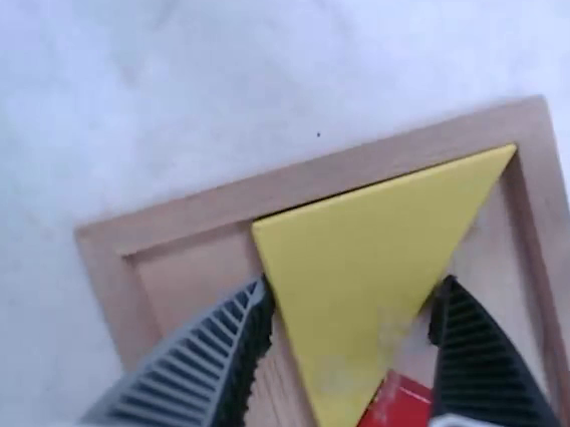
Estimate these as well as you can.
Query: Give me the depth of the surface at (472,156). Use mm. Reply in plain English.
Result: In camera coordinates, the surface at (472,156) has a depth of 127 millimeters.
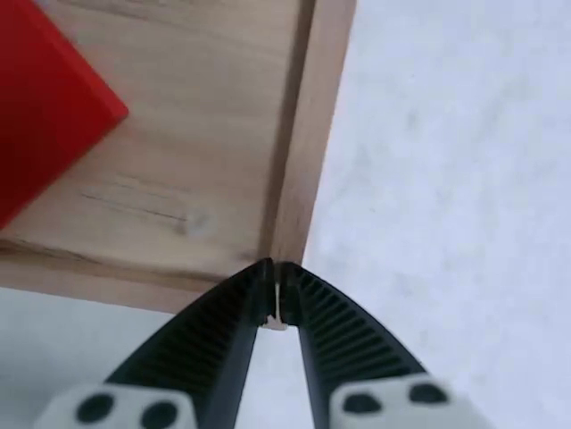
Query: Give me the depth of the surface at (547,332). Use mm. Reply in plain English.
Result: In camera coordinates, the surface at (547,332) has a depth of 149 millimeters.
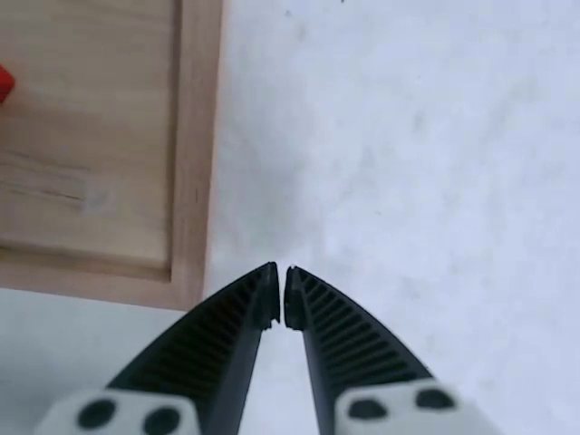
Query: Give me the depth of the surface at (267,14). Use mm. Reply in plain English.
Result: In camera coordinates, the surface at (267,14) has a depth of 107 millimeters.
